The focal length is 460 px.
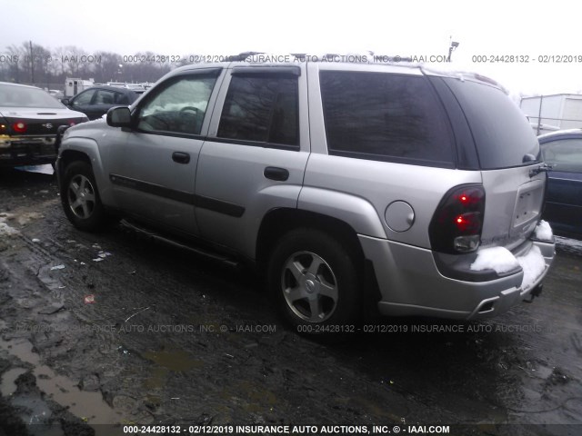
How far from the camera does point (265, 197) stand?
3.15m

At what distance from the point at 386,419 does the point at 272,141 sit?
1924 millimetres

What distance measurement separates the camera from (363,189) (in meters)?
2.71

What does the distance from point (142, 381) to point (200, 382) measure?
339 millimetres

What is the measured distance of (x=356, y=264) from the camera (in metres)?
2.86

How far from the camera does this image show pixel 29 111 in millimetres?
7742

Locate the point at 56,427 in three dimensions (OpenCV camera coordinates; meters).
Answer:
(-1.18, 1.05, 2.29)

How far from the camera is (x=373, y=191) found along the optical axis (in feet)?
8.78

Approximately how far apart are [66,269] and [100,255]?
0.40 metres

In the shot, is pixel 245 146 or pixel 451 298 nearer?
pixel 451 298

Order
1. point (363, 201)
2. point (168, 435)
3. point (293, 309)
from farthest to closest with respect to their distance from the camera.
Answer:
point (293, 309), point (363, 201), point (168, 435)

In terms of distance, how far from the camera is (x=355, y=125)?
2.90 meters

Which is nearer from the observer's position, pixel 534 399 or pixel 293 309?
pixel 534 399

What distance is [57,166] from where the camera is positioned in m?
5.22

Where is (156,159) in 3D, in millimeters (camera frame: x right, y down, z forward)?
(-1169, -511, 3967)

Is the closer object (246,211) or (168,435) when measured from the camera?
(168,435)

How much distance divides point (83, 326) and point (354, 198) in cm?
213

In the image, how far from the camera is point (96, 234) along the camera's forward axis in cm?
512

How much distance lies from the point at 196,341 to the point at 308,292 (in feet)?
2.76

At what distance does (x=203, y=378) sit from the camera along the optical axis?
273 cm

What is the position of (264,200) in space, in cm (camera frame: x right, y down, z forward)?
(-19, -12, 317)

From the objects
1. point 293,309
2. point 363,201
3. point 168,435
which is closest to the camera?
point 168,435

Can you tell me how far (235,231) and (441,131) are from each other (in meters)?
1.67
